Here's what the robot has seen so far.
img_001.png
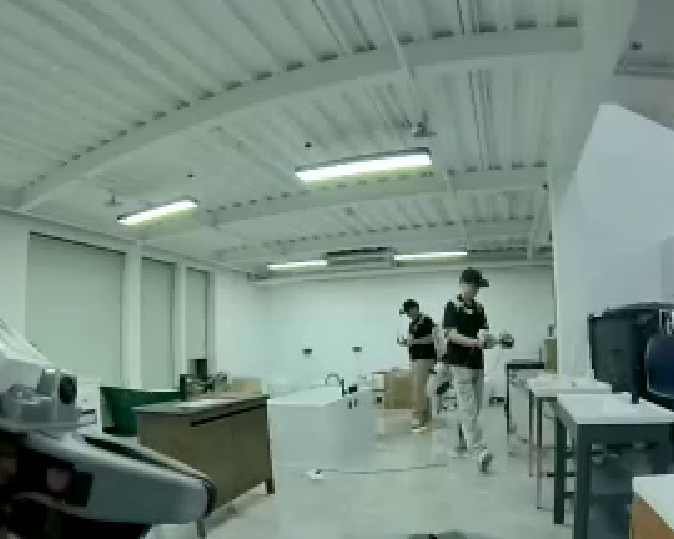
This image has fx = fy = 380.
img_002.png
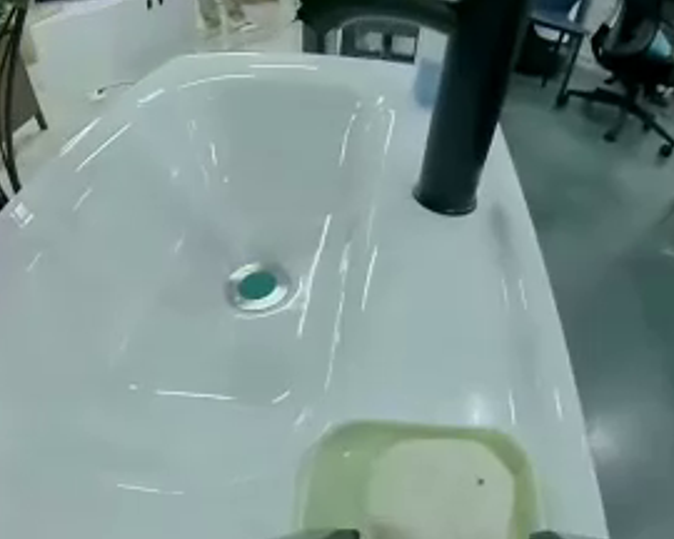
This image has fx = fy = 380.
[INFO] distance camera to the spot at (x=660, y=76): 1.32m
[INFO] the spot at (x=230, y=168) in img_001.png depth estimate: 3.85m
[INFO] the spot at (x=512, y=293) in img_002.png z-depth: 0.19m
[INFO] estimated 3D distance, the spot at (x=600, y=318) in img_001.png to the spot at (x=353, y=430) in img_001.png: 2.69m
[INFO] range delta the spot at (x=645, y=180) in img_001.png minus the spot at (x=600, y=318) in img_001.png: 0.72m
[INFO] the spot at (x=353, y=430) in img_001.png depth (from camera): 3.76m
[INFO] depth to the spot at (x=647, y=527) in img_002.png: 0.44m
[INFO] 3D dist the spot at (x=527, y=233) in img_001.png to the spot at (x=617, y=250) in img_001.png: 1.27m
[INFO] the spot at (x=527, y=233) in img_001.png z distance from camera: 4.30m
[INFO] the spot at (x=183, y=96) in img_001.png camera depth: 2.73m
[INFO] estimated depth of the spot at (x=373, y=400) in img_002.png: 0.16m
